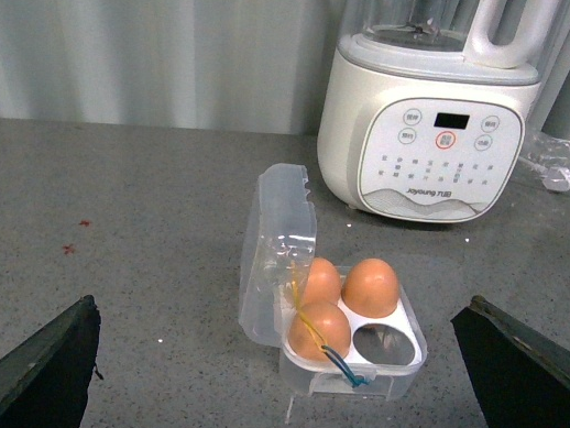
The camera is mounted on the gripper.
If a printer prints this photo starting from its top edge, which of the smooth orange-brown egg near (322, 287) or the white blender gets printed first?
the white blender
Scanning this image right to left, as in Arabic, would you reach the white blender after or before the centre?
before
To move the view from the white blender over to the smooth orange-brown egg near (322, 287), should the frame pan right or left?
left
